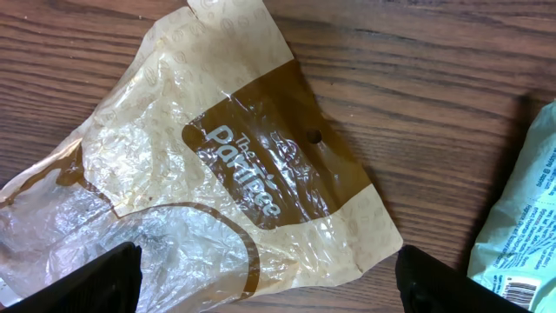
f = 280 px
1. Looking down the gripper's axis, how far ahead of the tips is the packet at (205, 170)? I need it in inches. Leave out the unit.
1.8
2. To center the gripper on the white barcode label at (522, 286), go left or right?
right
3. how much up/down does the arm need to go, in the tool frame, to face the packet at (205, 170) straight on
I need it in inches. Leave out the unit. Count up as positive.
0.3
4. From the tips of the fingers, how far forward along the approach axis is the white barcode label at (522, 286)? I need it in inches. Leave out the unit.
1.0
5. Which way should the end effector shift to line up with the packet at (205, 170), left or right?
left
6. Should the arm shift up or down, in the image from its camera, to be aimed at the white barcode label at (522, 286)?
down
